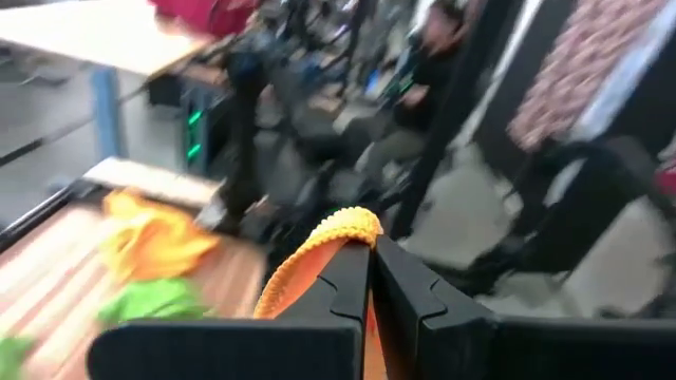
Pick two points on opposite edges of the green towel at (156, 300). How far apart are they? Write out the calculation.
Actual size ≈ 16.4 cm
Opposite edges: (106, 304), (198, 297)
Size in pixels = √((198 − 106)² + (304 − 297)²) = 92 px
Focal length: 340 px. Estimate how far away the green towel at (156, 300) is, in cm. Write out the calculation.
Depth = focal length × actual size / size in pixels = 340 × 16.4 / 92 = 60.6 cm
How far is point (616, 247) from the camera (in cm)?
150.4
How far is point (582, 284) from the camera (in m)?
1.657
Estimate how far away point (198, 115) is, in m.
1.905
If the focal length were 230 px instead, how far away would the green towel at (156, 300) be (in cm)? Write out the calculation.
Depth = focal length × actual size / size in pixels = 230 × 16.4 / 92 = 41.0 cm
